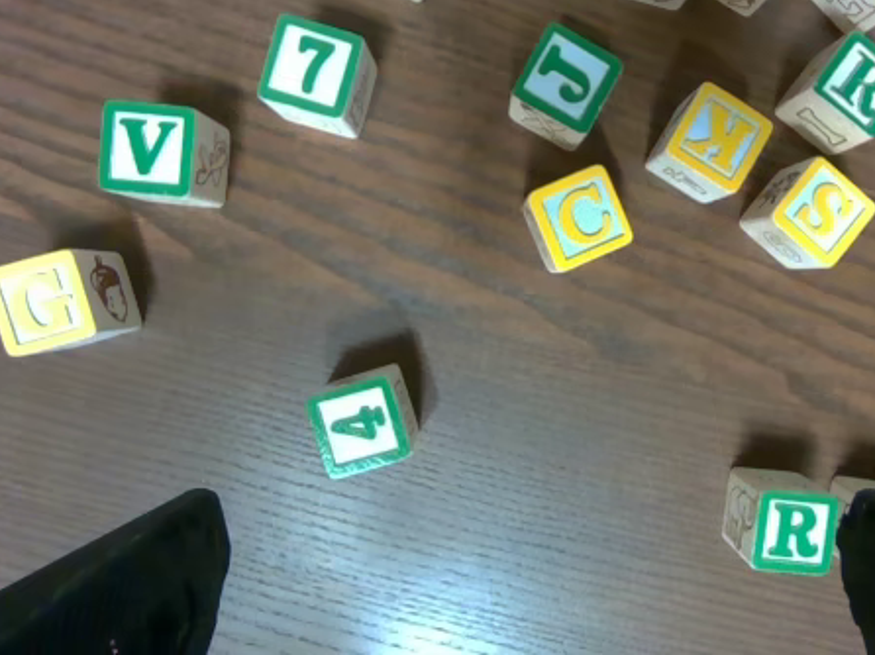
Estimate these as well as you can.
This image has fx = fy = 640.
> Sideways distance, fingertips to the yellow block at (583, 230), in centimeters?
2.0 cm to the right.
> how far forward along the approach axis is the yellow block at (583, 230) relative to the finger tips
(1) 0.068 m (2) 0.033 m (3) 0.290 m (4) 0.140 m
(4) 0.140 m
